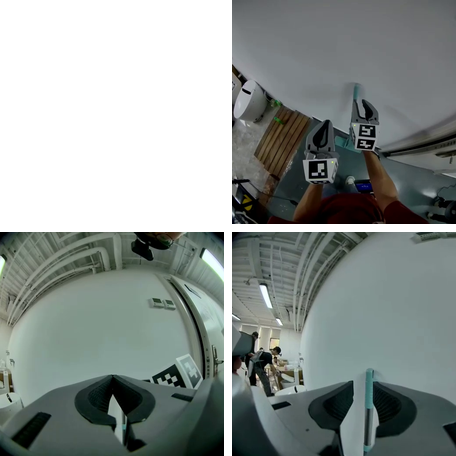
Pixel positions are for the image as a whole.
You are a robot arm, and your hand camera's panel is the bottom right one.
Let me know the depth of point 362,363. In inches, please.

Its depth is about 8.1 inches.

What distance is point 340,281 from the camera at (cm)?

Approximately 45.8 centimetres.

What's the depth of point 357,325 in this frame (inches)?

Maybe 9.5 inches.

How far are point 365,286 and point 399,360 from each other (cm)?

roughly 28.1 centimetres

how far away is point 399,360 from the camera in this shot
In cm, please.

Roughly 12.0 centimetres.

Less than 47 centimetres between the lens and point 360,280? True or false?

True.

